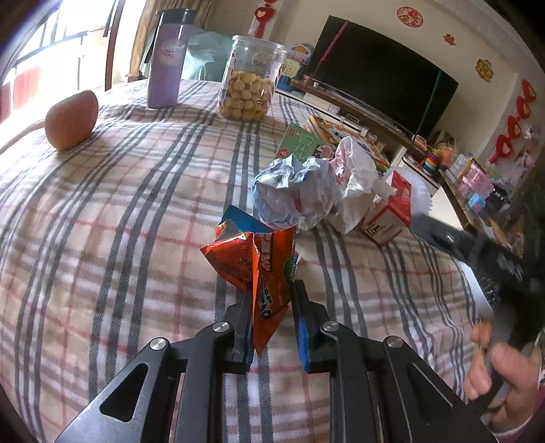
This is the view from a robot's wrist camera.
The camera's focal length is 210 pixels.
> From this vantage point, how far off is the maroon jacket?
No maroon jacket in view, so I can't say.
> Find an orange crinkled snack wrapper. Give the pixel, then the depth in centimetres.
x=262, y=273, 9.1cm
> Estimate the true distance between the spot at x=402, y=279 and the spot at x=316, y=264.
It's about 10.1cm.
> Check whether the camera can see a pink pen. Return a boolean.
False
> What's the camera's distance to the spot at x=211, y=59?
116.9cm, roughly.
